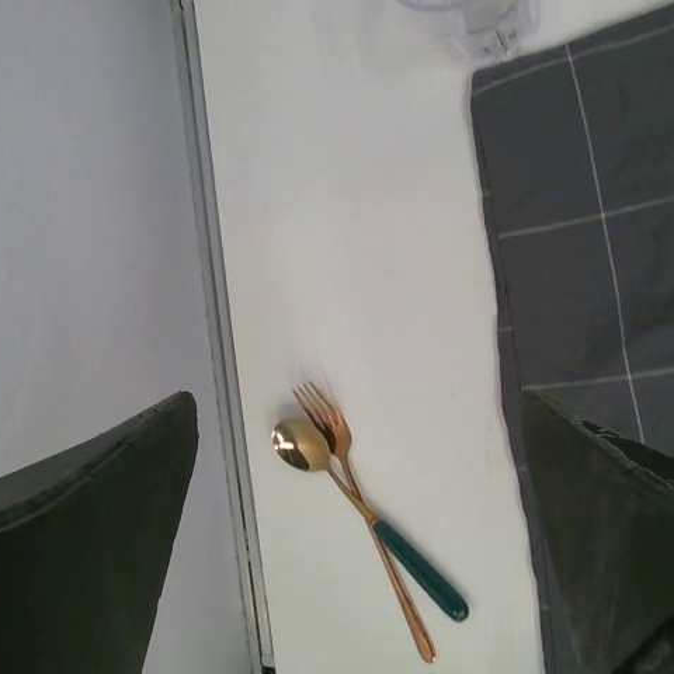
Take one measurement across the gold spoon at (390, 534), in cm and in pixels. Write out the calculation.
Actual span ~ 18.6 cm
Endpoints: (279, 423), (468, 612)
Span in the image = sqrt((468 - 279)**2 + (612 - 423)**2) = 267 px
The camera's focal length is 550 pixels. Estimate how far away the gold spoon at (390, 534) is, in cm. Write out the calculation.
Distance = focal length * actual span / span in the image = 550 * 18.6 / 267 = 38.3 cm
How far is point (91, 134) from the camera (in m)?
0.425
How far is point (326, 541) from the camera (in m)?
0.417
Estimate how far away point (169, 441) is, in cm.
12.7
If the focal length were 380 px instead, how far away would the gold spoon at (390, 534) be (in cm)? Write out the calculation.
Distance = focal length * actual span / span in the image = 380 * 18.6 / 267 = 26.5 cm
